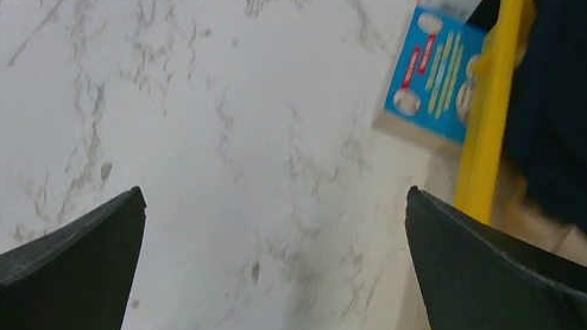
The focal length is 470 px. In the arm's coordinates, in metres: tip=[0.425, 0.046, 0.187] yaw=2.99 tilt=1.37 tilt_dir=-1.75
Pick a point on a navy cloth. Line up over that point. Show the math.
Navy cloth: pixel (584, 125)
Going straight down, the gripper lands at: (234, 301)
Offset right in the picture ≈ 0.195 m
Offset up in the picture ≈ 0.083 m
Picture right, in the arm's axes = (cos(yaw), sin(yaw)) = (cos(2.99), sin(2.99)) = (-0.989, 0.151)
Picture up, in the arm's axes = (-sin(yaw), cos(yaw)) = (-0.151, -0.989)
Move = offset right × picture right + offset up × picture up = 0.195 × (-0.989, 0.151) + 0.083 × (-0.151, -0.989) = (-0.205, -0.053) m
New position = tip + move = (0.425, 0.046) + (-0.205, -0.053) = (0.220, -0.007) m
Distance to move = √((-0.205)² + (-0.053)²) = 0.212 m
Lined up before the move (within 0.02 m)? 0.212 ≥ 0.02, so no
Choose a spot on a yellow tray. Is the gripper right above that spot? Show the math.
Yellow tray: pixel (507, 39)
Going straight down, the gripper lands at: (234, 301)
Offset right in the picture ≈ 0.178 m
Offset up in the picture ≈ 0.162 m
Picture right, in the arm's axes = (cos(yaw), sin(yaw)) = (cos(2.99), sin(2.99)) = (-0.989, 0.151)
Picture up, in the arm's axes = (-sin(yaw), cos(yaw)) = (-0.151, -0.989)
Move = offset right × picture right + offset up × picture up = 0.178 × (-0.989, 0.151) + 0.162 × (-0.151, -0.989) = (-0.201, -0.133) m
New position = tip + move = (0.425, 0.046) + (-0.201, -0.133) = (0.224, -0.087) m
Distance to move = √((-0.201)² + (-0.133)²) = 0.241 m
Lined up (within 0.02 m)? 0.241 ≥ 0.02, so no
